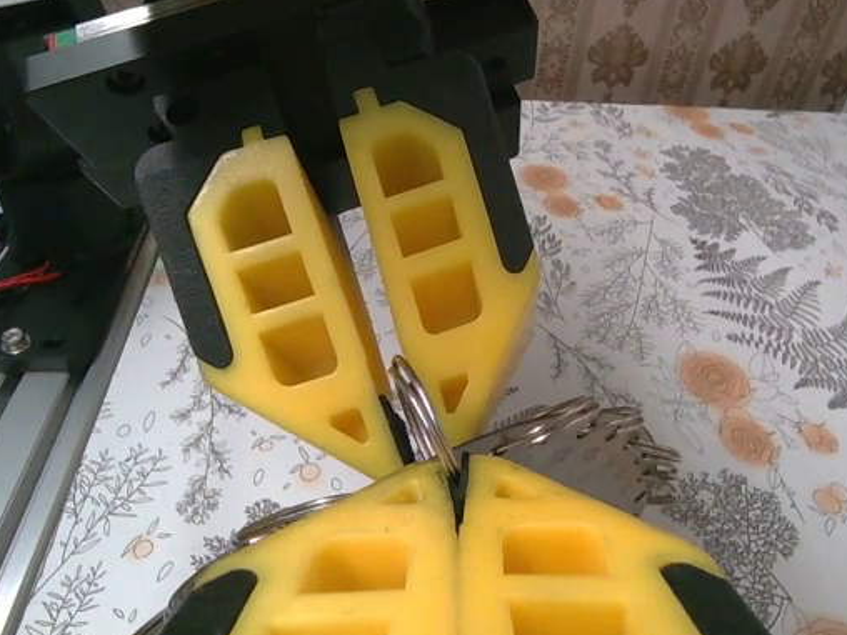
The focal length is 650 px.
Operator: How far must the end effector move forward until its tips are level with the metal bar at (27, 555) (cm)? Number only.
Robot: 11.1
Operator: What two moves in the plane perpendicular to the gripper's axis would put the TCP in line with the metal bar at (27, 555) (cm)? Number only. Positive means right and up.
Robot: (-16.7, -14.7)
